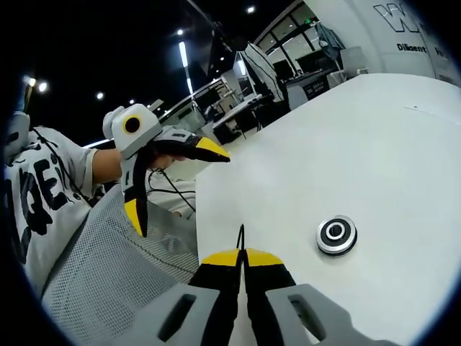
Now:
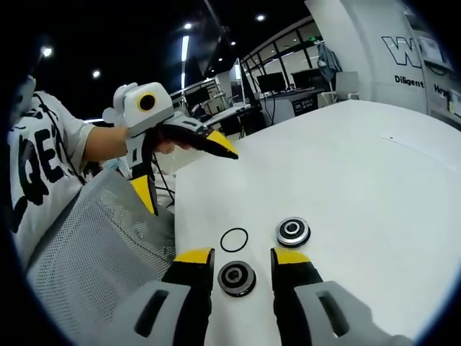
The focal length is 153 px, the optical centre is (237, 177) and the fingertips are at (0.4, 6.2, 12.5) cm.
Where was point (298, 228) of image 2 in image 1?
[343, 231]
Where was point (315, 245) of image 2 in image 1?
[363, 249]
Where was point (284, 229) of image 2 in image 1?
[326, 233]
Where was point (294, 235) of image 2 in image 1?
[340, 240]
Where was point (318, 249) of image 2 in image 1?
[367, 253]
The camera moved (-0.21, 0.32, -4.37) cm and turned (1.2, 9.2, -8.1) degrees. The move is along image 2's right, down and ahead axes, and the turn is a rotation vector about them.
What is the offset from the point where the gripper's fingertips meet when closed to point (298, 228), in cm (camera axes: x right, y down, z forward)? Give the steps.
Match in image 1: (343, 231)
Lens distortion: too large to triangulate
Depth by eye ≈ 16.7 cm
Right of the camera ≈ 7.3 cm
Down from the camera ≈ 6.1 cm
Offset = (right, down, depth) - fingertips = (7.3, 6.1, 16.7) - (0.4, 6.2, 12.5) = (6.9, -0.1, 4.2) cm
Would the fingertips close on that exact spot? no
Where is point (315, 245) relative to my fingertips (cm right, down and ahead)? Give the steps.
Match in image 1: (363, 249)
Lens distortion: too large to triangulate
Depth by eye ≈ 15.7 cm
Right of the camera ≈ 9.4 cm
Down from the camera ≈ 8.3 cm
Offset = (right, down, depth) - fingertips = (9.4, 8.3, 15.7) - (0.4, 6.2, 12.5) = (9.0, 2.1, 3.2) cm
Would the fingertips close on that exact spot? no
